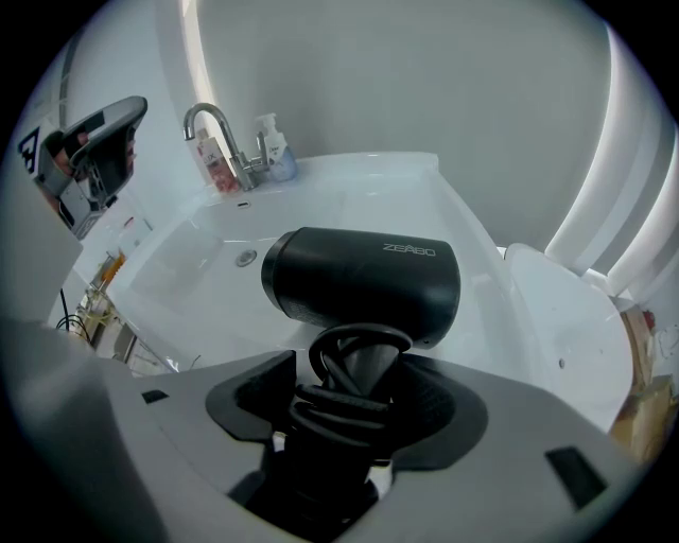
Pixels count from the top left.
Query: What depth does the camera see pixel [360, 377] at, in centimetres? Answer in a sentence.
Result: Along the camera's viewing axis, pixel [360, 377] is 8.4 centimeters out.
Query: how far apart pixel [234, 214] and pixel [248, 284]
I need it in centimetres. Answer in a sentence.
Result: Measured in 3D, the distance from pixel [234, 214] to pixel [248, 284] is 22.4 centimeters.
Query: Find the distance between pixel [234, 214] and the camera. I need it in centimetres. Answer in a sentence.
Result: From the look of it, pixel [234, 214] is 38.7 centimeters from the camera.
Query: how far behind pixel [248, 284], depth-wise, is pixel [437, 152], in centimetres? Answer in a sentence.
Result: The difference in camera distance, pixel [437, 152] minus pixel [248, 284], is 9.7 centimeters.
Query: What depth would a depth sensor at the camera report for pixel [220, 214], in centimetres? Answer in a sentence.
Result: The camera is separated from pixel [220, 214] by 38.5 centimeters.
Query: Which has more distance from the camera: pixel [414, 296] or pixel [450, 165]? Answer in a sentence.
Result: Ranking pixel [450, 165] and pixel [414, 296] by depth, the farther comes out as pixel [450, 165].
